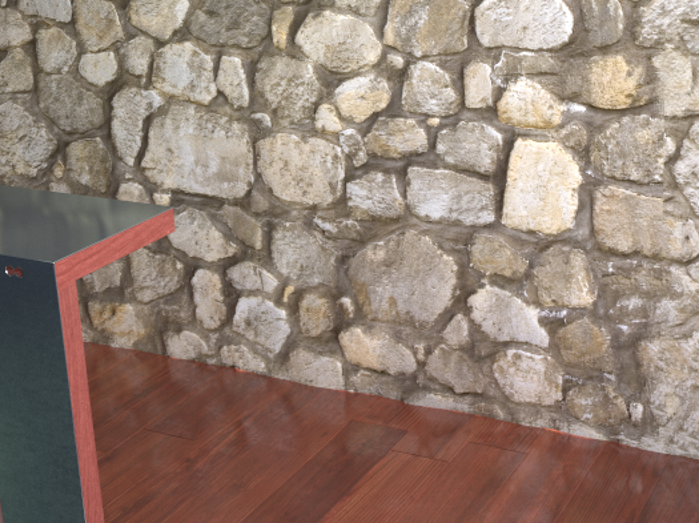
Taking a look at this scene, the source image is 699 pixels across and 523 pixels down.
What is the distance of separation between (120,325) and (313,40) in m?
1.03

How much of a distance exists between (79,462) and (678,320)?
124cm

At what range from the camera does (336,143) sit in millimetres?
2709

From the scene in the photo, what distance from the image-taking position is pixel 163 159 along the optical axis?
9.76ft

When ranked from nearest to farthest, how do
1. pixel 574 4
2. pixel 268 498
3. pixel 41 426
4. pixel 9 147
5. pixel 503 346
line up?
pixel 41 426 → pixel 574 4 → pixel 268 498 → pixel 503 346 → pixel 9 147

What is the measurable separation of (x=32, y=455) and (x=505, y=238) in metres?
1.12

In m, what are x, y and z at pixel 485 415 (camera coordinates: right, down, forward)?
(0.31, 0.35, 2.75)

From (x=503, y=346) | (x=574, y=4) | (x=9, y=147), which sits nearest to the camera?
(x=574, y=4)

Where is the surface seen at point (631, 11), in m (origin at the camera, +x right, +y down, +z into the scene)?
(0.56, -0.49, 2.25)

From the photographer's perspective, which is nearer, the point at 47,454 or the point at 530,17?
the point at 47,454

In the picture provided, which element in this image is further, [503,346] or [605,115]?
[503,346]

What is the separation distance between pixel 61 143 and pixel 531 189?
1.31 metres

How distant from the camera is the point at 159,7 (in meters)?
2.82

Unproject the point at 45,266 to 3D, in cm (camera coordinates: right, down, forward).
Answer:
(-43, 0, 173)

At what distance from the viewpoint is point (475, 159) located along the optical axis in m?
2.54

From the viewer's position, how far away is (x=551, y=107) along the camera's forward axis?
2.40 meters

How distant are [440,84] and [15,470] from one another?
116cm

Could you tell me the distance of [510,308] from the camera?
2.61 m

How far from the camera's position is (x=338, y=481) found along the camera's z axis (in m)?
2.54

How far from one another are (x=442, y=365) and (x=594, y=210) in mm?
549

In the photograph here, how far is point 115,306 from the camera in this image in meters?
3.21

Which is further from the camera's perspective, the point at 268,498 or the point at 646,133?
the point at 268,498

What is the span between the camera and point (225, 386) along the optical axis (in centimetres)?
299
